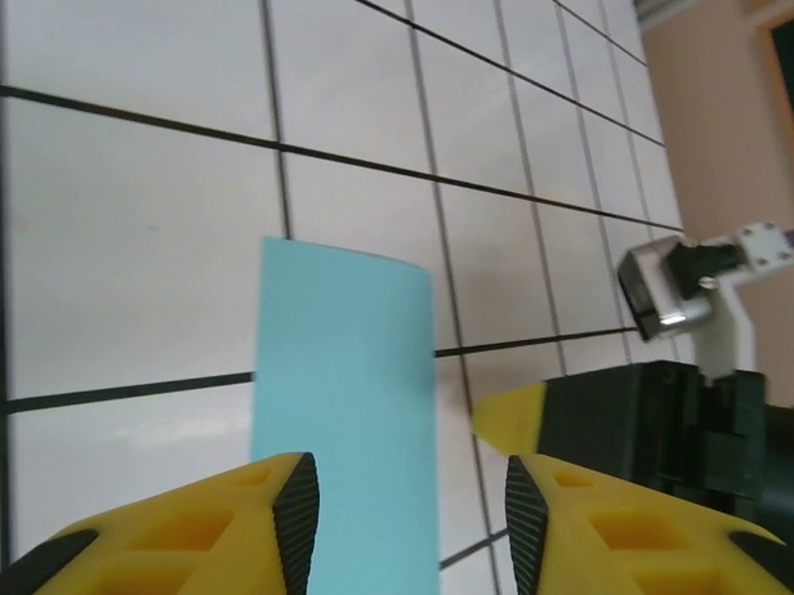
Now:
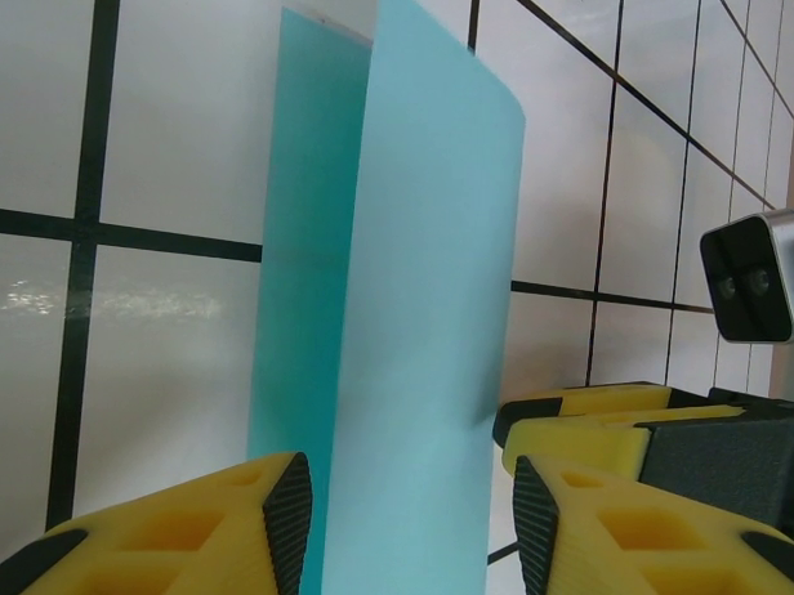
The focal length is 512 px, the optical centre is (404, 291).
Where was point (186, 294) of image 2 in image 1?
[81, 430]
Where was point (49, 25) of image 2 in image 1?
out of view
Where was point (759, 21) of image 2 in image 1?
[589, 85]
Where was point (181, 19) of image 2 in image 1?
[50, 261]
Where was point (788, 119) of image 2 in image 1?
[660, 149]
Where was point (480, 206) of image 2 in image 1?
[319, 312]
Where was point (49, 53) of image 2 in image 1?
out of view
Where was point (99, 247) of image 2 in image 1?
[14, 415]
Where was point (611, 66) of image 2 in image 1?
[429, 172]
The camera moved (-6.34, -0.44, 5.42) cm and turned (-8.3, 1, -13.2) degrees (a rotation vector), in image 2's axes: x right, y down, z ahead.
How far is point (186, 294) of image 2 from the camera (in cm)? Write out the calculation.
In image 1: (81, 430)
Lens distortion: small
With the camera's turn undone = (81, 430) rotated by (8.3, -1, 13.2) degrees = (60, 278)
Disparity in x = 60 - 186 = -126 px
Pixels from centre = 60 - 404 = -344 px
Depth = (focal length * move right - pixels from centre * move ahead) / disparity = (512 * (-6.34) - (-344) * 5.42) / (-126) = (-3246.08 - (-1864.48)) / (-126) = -1381.6 / (-126) = 11.0 cm
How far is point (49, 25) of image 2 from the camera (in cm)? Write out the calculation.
In image 1: out of view, so can't triangulate
Depth ≈ 8.6 cm
